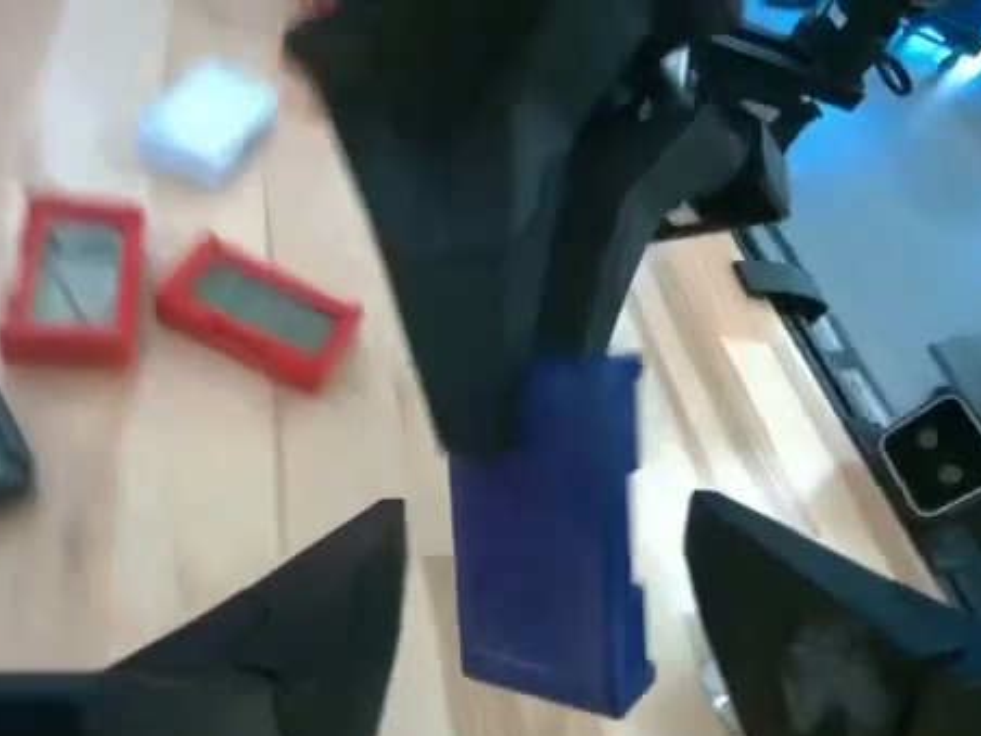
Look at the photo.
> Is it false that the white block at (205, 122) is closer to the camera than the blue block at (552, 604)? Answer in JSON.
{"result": "yes"}
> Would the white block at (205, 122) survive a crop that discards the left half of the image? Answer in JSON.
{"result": "no"}
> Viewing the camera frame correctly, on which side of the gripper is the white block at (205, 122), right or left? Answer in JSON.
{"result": "left"}
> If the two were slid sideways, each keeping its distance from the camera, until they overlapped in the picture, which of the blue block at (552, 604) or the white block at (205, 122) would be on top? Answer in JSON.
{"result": "the blue block"}
